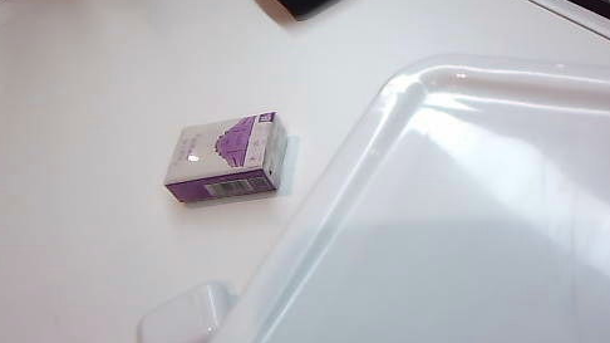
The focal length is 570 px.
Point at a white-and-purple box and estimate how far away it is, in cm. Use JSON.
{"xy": [232, 157], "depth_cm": 37.7}
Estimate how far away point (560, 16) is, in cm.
40.1
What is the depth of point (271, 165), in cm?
37.8
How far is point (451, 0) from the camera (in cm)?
46.1
